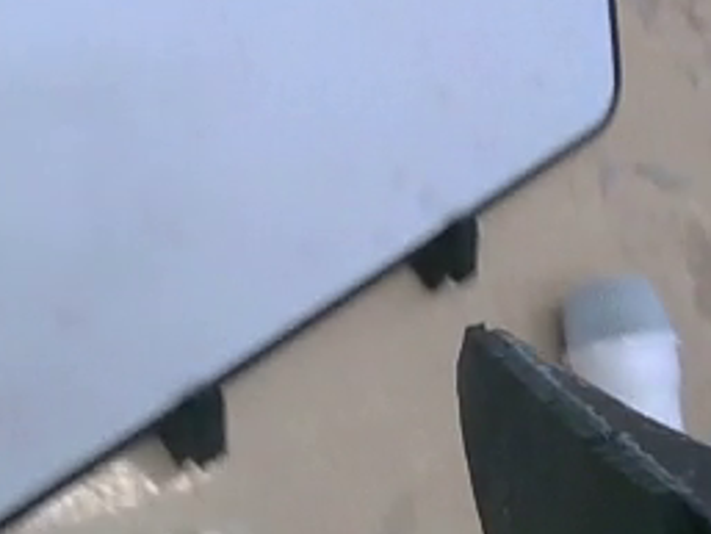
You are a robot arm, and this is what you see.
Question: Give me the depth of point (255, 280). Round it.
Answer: 0.39 m

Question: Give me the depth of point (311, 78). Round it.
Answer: 0.39 m

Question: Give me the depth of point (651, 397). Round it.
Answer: 0.49 m

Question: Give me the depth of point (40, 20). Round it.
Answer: 0.30 m

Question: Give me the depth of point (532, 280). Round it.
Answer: 0.53 m

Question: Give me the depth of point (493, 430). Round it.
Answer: 0.14 m

